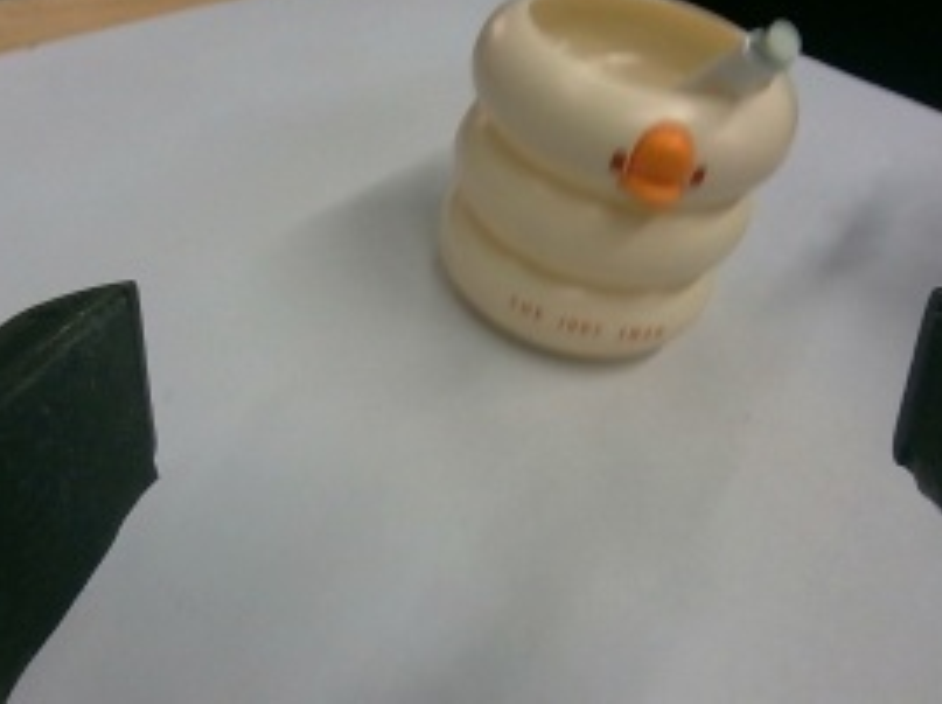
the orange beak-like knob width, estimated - 2.2 cm
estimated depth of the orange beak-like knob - 20.3 cm
